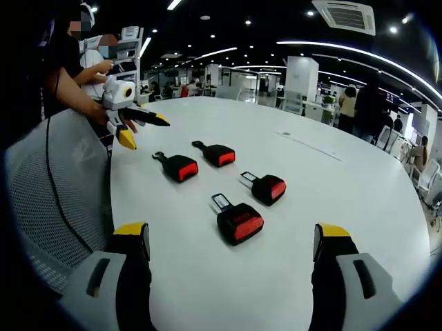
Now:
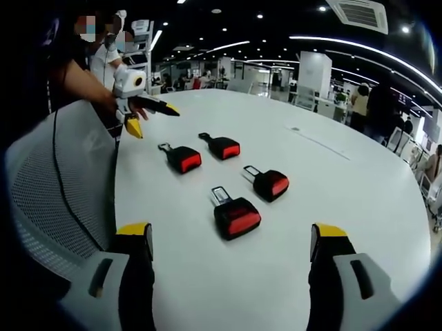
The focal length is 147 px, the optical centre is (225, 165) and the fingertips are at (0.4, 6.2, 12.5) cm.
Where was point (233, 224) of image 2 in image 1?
[238, 230]
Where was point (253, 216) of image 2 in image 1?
[256, 220]
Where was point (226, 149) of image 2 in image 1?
[221, 156]
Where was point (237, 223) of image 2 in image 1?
[242, 228]
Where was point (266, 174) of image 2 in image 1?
[264, 179]
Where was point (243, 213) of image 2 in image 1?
[247, 218]
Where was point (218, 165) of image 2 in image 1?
[214, 172]
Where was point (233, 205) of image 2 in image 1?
[235, 211]
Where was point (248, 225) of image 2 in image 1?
[252, 229]
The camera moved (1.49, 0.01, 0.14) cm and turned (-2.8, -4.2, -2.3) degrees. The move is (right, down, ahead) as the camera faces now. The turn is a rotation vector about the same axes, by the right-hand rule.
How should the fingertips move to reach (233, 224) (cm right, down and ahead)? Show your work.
In image 1: (238, 230)
Lens distortion: too large to triangulate
Estimated depth ≈ 16.6 cm
Right of the camera ≈ 0.9 cm
Down from the camera ≈ 7.2 cm
From the fingertips = (right, down, depth) - fingertips = (0.9, 7.2, 16.6) - (0.4, 6.2, 12.5) = (0.5, 1.0, 4.1) cm
If I closed now, would that point be between the fingertips? no
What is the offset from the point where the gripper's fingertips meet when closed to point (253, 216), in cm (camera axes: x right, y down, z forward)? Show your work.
In image 1: (256, 220)
Lens distortion: small
Corrected for the turn = (256, 220) rotated by (2.8, 4.2, 2.3) degrees = (265, 214)
Disparity in x = 265 - 253 = 12 px
Pixels from centre = 265 - 225 = 40 px
Depth = (focal length × move right - pixels from centre × move ahead) / disparity = (147 × 1.49 - 40 × 0.14) / 12 = (219.03 - 5.6) / 12 = 213.43 / 12 = 17.8 cm
Right of the camera ≈ 3.6 cm
Down from the camera ≈ 6.6 cm
From the fingertips = (right, down, depth) - fingertips = (3.6, 6.6, 17.8) - (0.4, 6.2, 12.5) = (3.2, 0.4, 5.3) cm
If I closed now, would that point be between the fingertips? no
